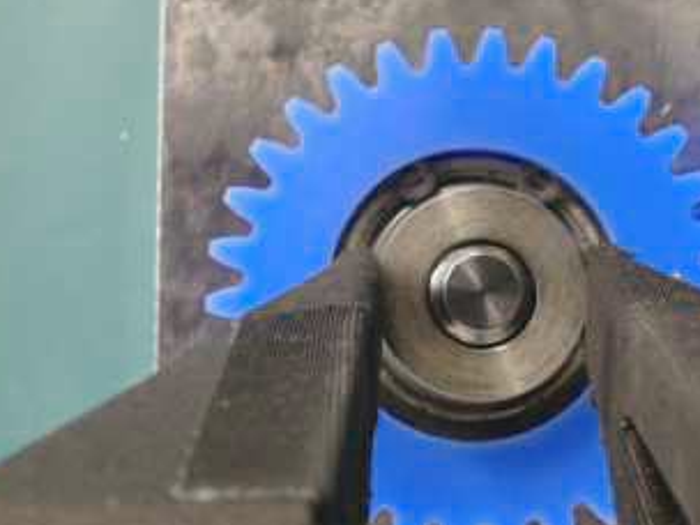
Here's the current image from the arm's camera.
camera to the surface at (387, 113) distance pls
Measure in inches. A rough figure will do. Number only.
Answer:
7
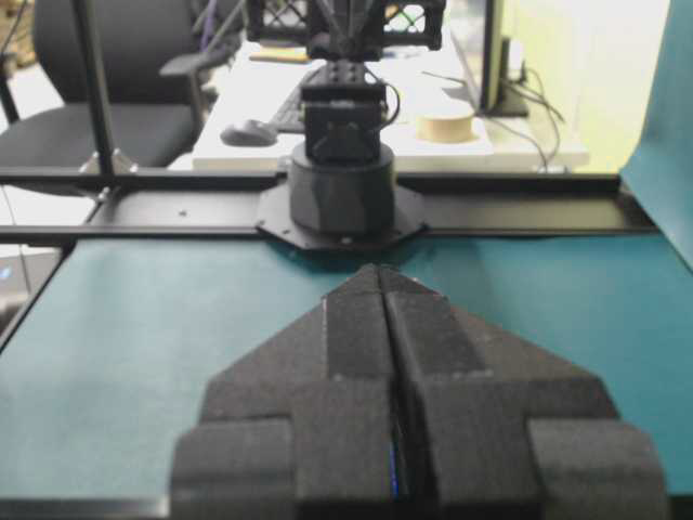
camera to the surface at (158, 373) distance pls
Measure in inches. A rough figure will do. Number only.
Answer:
19
